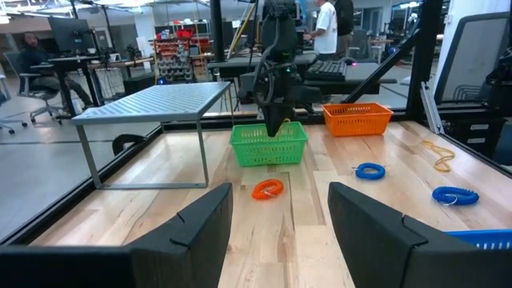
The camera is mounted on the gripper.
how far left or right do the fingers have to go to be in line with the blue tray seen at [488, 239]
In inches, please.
right: 7.9 inches
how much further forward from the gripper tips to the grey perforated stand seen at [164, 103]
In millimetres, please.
381 millimetres
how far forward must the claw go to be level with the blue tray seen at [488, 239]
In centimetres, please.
9.6 centimetres
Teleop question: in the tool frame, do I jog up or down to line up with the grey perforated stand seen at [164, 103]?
down
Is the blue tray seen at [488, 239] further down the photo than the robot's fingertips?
yes
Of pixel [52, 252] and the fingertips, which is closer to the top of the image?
the fingertips
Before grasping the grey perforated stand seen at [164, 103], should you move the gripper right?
no
